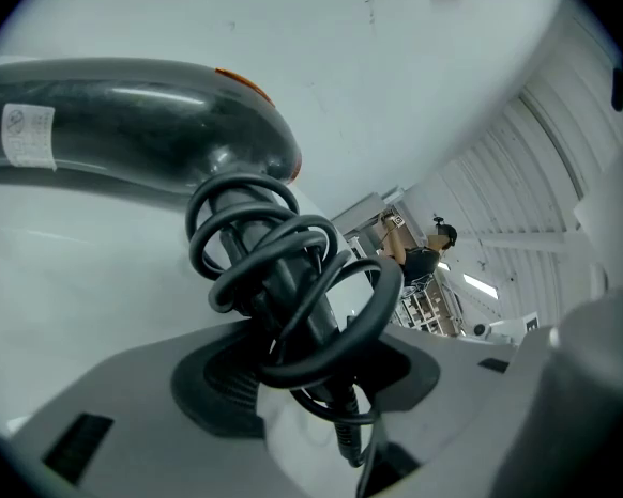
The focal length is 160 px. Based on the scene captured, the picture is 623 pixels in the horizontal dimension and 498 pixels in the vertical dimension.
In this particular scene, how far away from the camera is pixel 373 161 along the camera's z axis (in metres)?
0.645

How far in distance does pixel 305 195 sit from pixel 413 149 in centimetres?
67.4

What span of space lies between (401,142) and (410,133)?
0.059 metres

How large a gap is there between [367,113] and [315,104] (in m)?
0.182

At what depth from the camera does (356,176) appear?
72.0cm

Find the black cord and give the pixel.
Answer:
(389,293)

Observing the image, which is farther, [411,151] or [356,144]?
[411,151]

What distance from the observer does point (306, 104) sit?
0.810 ft

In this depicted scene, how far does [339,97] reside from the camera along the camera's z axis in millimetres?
262

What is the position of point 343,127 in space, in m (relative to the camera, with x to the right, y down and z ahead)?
(0.087, -0.320, 0.361)

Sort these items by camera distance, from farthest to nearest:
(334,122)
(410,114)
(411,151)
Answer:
(411,151), (410,114), (334,122)

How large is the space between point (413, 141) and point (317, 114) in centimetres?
63.9

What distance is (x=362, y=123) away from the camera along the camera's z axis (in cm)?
37.4

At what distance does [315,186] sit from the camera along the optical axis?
1.983 ft

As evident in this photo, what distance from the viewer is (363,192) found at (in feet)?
3.282

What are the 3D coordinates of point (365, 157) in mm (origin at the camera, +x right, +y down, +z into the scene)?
(219, -363, 576)

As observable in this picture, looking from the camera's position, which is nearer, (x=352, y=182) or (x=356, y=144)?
(x=356, y=144)

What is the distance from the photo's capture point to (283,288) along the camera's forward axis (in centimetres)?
8.7
